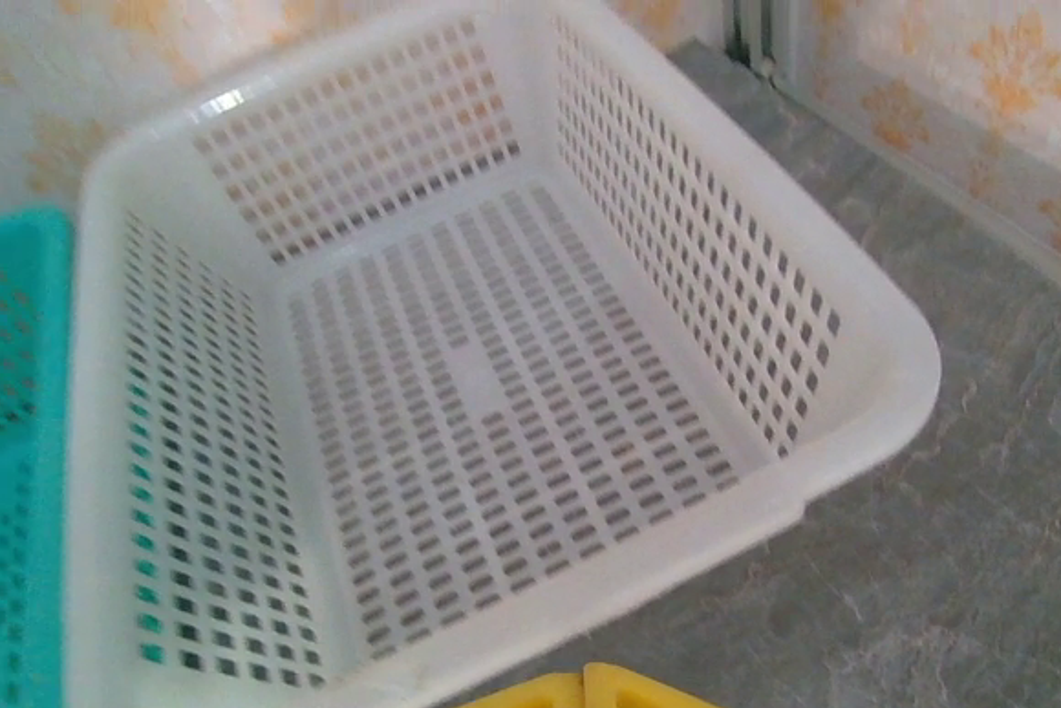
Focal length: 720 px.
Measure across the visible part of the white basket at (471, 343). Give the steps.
True span ~ 26.6 cm
Opposite edges: (69, 519), (784, 173)
Span in the image = sqrt((784 - 69)**2 + (519 - 173)**2) = 794 px
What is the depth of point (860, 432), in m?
0.190
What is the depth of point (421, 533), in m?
0.316
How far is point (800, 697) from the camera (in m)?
0.255
